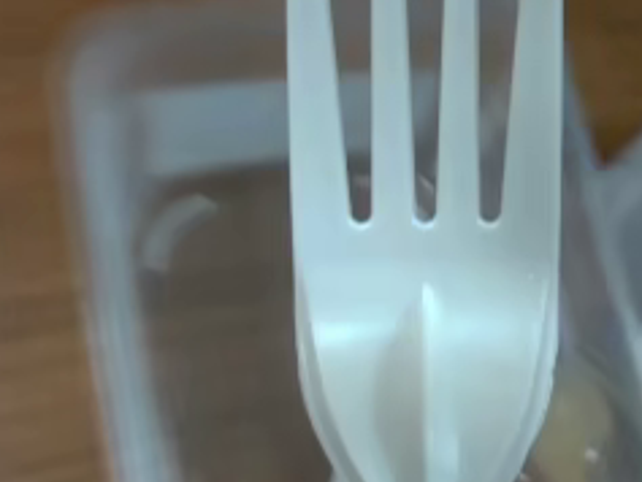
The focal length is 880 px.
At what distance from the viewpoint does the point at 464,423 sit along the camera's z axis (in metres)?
0.088

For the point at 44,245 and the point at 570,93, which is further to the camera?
the point at 570,93

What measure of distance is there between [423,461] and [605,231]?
0.269 m

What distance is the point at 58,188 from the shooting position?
1.020 feet

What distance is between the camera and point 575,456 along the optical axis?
1.012 feet

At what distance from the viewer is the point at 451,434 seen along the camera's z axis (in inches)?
3.46

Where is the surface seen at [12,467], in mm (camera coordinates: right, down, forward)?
(-95, 71, 282)

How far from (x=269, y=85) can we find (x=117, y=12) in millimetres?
101

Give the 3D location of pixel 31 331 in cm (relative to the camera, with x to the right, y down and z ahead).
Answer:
(-9.2, 3.0, 29.6)

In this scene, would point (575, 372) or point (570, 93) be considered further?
point (570, 93)

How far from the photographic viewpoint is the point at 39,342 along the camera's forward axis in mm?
295

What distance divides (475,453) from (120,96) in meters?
0.162

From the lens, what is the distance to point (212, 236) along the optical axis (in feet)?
1.027

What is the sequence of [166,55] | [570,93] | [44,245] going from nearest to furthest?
1. [166,55]
2. [44,245]
3. [570,93]

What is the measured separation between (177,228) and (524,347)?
23.4 cm

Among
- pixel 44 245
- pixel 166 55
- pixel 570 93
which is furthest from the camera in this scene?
pixel 570 93

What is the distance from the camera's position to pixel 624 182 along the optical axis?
34.3 cm

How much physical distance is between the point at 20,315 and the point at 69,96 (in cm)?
7.8

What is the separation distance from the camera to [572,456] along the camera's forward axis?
1.012ft

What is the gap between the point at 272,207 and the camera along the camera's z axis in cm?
31.9

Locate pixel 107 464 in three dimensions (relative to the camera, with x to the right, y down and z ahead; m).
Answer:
(-0.067, 0.072, 0.286)

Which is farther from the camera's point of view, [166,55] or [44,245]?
[44,245]

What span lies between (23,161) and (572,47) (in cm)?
21.4
